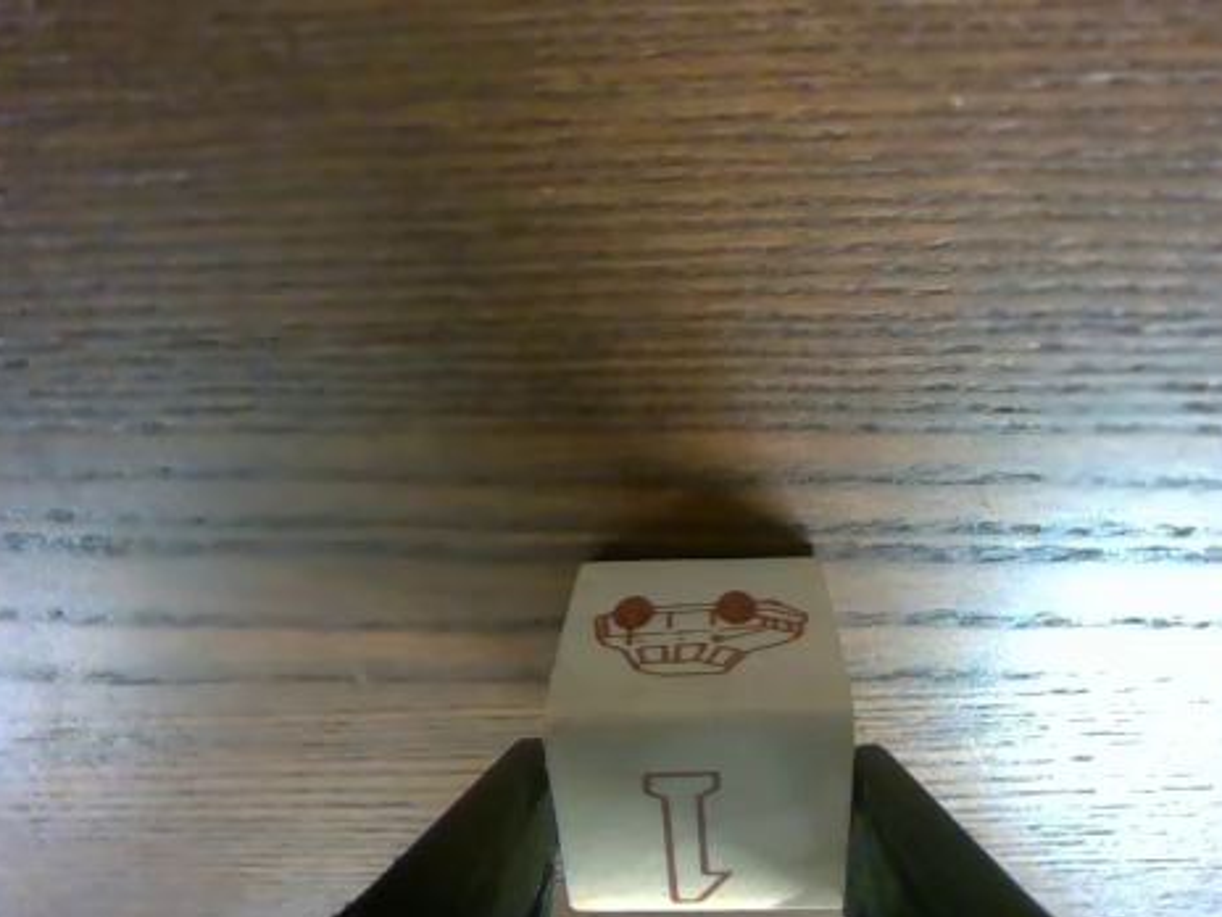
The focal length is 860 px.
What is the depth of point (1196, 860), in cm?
12.8
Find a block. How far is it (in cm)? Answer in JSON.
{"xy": [699, 715], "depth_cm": 8.2}
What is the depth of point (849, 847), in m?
0.09
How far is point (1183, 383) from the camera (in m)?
0.10
